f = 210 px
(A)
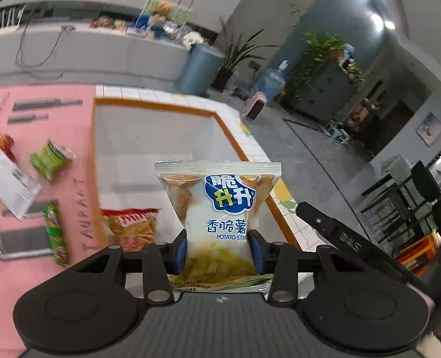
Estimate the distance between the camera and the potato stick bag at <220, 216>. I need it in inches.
5.1 in

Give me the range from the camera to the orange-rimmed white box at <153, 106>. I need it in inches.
11.3 in

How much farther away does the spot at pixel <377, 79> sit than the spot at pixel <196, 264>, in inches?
114.1 in

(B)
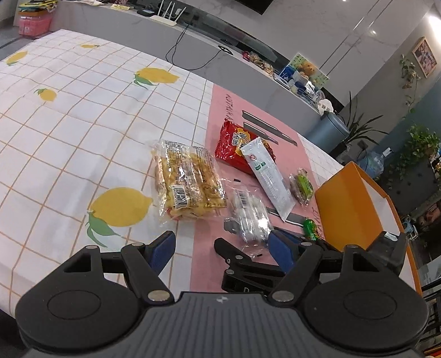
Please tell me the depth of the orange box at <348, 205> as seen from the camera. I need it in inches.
12.9 in

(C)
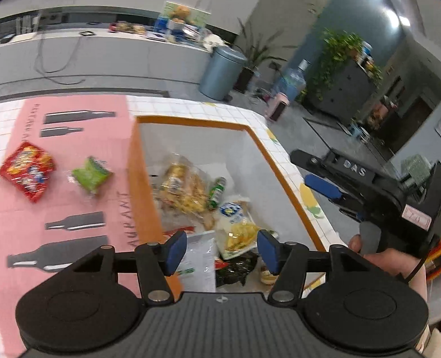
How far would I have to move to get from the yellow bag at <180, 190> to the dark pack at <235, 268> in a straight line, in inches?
5.3 in

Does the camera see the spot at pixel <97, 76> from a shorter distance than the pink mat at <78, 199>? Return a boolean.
false

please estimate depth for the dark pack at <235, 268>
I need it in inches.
10.9 in

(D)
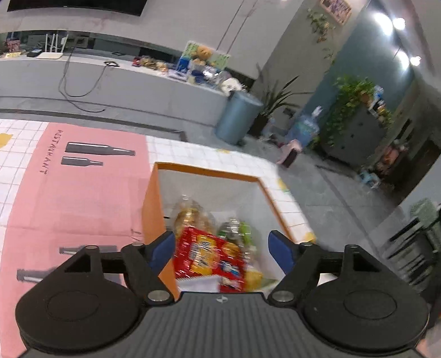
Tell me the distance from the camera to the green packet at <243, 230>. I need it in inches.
14.3 in

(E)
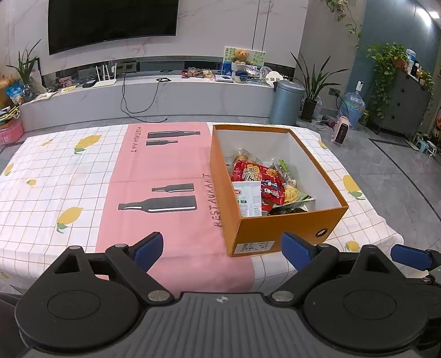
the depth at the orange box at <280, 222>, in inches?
12.0 in

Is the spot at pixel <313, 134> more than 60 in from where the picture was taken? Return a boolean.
false

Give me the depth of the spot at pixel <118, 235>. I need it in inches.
14.3 in

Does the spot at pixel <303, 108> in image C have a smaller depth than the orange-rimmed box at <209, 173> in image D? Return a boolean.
false

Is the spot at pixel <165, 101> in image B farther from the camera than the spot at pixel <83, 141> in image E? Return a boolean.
false

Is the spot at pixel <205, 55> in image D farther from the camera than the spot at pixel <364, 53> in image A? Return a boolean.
false

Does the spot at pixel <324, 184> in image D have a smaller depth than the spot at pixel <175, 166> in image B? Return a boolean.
false

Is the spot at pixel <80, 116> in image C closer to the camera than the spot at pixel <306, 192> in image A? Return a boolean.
true

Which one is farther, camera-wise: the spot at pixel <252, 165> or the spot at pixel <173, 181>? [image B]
the spot at pixel <252, 165>

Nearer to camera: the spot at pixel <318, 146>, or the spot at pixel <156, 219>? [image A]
the spot at pixel <156, 219>

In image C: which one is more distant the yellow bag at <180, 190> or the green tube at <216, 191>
the green tube

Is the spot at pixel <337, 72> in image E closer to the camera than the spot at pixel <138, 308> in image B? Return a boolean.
false

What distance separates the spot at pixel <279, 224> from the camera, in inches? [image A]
10.2 in

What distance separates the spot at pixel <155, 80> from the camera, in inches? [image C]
55.1 in

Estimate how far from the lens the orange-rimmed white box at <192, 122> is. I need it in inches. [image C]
12.9 in

